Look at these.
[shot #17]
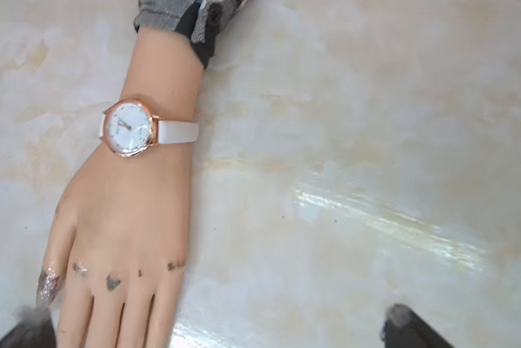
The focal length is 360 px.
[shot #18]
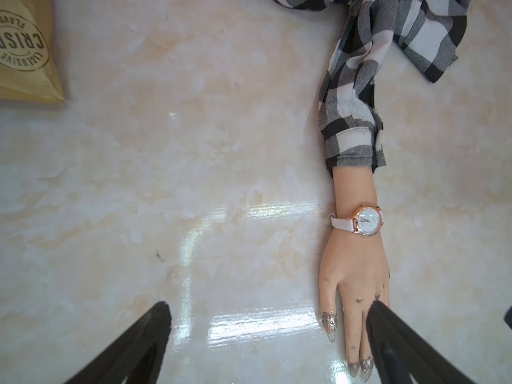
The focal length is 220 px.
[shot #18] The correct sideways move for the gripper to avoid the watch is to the left.
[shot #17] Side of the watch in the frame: left.
